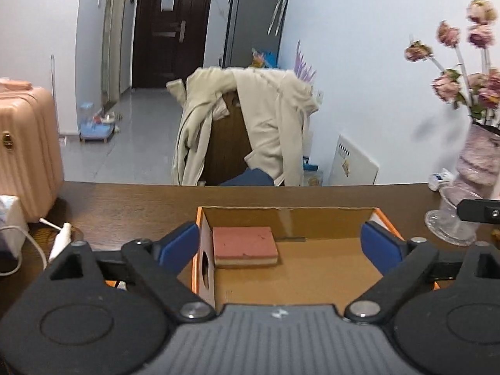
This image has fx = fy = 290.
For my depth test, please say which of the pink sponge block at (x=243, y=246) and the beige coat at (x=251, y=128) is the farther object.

The beige coat

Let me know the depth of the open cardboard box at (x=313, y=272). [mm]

446 mm

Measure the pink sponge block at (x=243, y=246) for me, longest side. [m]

0.101 m

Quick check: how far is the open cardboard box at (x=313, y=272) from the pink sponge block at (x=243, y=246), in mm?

122 mm

